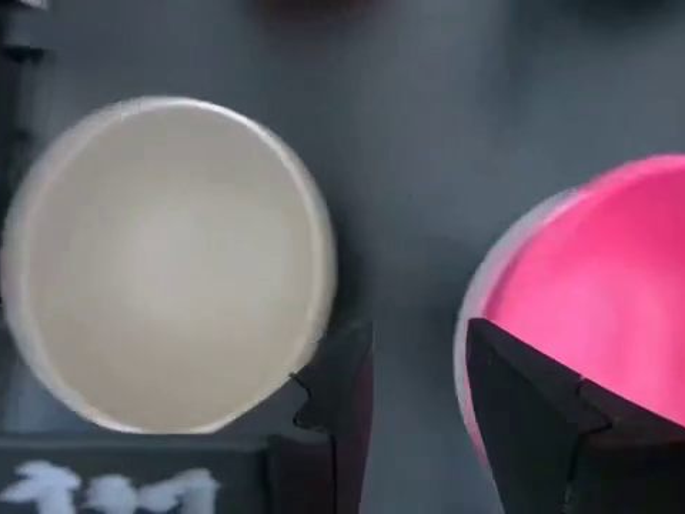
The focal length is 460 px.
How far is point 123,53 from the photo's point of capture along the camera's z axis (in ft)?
0.980

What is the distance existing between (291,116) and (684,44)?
218 mm

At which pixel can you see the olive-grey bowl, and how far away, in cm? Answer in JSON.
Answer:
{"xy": [166, 264], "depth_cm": 26.5}

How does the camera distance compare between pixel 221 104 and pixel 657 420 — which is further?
pixel 221 104

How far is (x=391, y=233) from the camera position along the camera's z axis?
0.260 m

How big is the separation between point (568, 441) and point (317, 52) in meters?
0.263

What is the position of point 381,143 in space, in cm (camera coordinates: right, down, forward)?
(2.3, -6.5, 26.3)

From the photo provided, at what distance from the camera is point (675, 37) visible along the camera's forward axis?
23.3cm

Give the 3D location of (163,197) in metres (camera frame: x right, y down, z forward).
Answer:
(-0.096, -0.032, 0.256)

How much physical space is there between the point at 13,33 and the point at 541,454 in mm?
386

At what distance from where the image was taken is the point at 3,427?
307mm

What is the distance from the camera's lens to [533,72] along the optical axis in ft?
0.812

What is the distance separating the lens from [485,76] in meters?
0.252

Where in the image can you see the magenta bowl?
(658, 300)

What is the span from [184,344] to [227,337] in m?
0.023

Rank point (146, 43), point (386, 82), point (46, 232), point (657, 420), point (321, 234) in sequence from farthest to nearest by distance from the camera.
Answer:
point (146, 43)
point (386, 82)
point (46, 232)
point (321, 234)
point (657, 420)

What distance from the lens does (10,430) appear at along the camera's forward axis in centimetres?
30.5

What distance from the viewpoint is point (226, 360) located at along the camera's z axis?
0.805ft

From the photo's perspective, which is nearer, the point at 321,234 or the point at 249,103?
the point at 321,234
